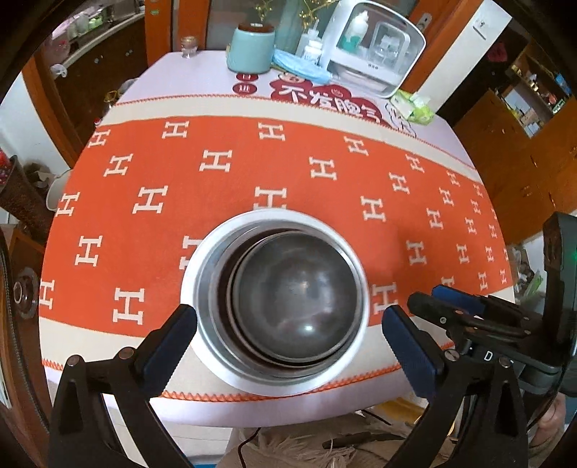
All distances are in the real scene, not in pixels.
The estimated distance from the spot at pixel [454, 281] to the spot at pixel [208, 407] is 46.7 centimeters.
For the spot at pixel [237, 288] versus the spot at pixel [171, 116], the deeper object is the spot at pixel [171, 116].
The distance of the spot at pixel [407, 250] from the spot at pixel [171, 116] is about 49.1 centimeters.
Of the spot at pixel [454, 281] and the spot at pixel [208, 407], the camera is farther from the spot at pixel [454, 281].
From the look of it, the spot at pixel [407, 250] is 33.9 centimeters from the camera.
